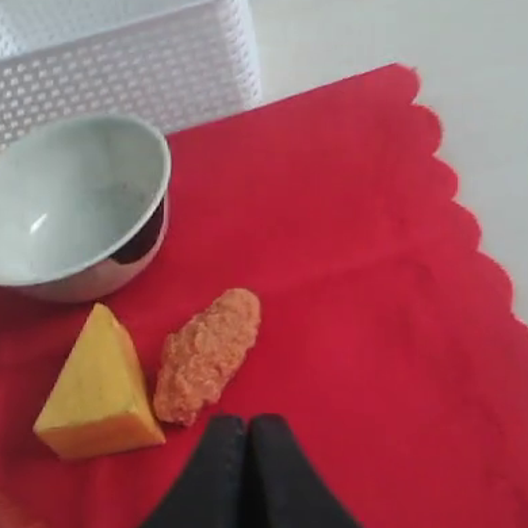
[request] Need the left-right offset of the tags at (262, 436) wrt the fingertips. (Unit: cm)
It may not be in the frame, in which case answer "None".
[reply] None
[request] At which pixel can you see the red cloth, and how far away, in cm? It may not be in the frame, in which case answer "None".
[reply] (382, 293), 32.8 centimetres
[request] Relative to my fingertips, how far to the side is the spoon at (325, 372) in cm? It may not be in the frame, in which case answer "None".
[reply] None
